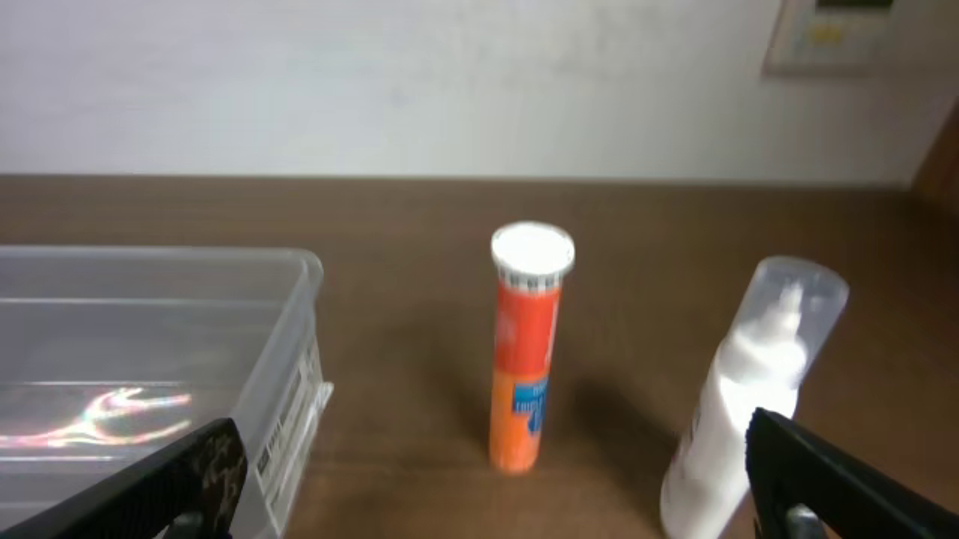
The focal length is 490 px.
After a horizontal flip of the image, would the white cap at (x=534, y=252) sit on the right side of the white bottle at (x=794, y=301)?
1) no
2) yes
2) yes
If I drag the white bottle at (x=794, y=301) straight toward the white cap at (x=534, y=252), which way does it move in the image, right or left?
1) right
2) left
2) left
Would tapping the container at (x=158, y=337) from the right move it closer to the middle of the image?
1) no
2) yes
1) no
If the container at (x=158, y=337) gets towed away from the middle of the image, which side goes first, left or right?
1) right
2) left
2) left
